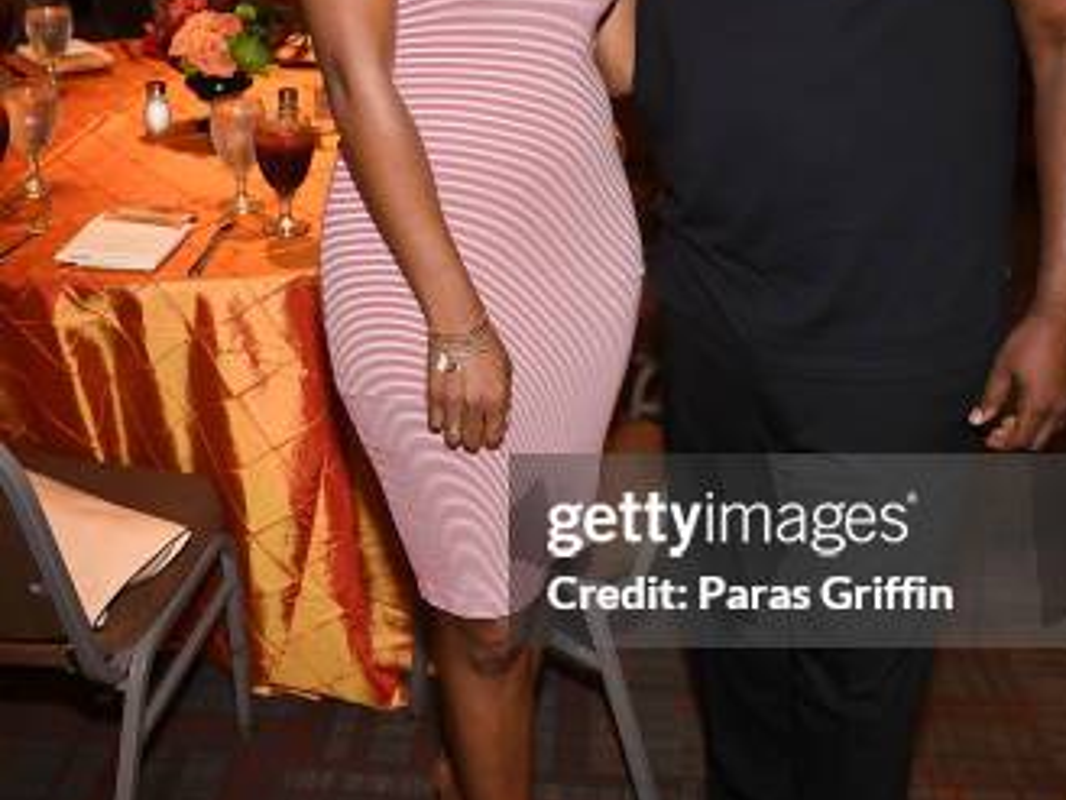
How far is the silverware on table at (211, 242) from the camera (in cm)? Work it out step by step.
Edges: (233, 216), (188, 277)
Actual span ~ 12.8 cm
Span in pixels = sqrt((233 - 188)**2 + (277 - 216)**2) = 76 px
Focal length ~ 1390 px
Distance from the camera = focal length * actual span / span in pixels = 1390 * 12.8 / 76 = 234.1 cm
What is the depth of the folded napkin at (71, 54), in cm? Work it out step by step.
Edges: (18, 60), (112, 52)
Actual span ~ 22.2 cm
Span in pixels = sqrt((112 - 18)**2 + (60 - 52)**2) = 94 px
Distance from the camera = focal length * actual span / span in pixels = 1390 * 22.2 / 94 = 328.3 cm
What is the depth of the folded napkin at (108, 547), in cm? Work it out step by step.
Edges: (30, 470), (95, 625)
Actual span ~ 24.7 cm
Span in pixels = sqrt((95 - 30)**2 + (625 - 470)**2) = 168 px
Distance from the camera = focal length * actual span / span in pixels = 1390 * 24.7 / 168 = 204.4 cm
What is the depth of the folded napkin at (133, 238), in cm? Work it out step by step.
Edges: (57, 261), (192, 216)
Actual span ~ 23.5 cm
Span in pixels = sqrt((192 - 57)**2 + (261 - 216)**2) = 142 px
Distance from the camera = focal length * actual span / span in pixels = 1390 * 23.5 / 142 = 230.0 cm
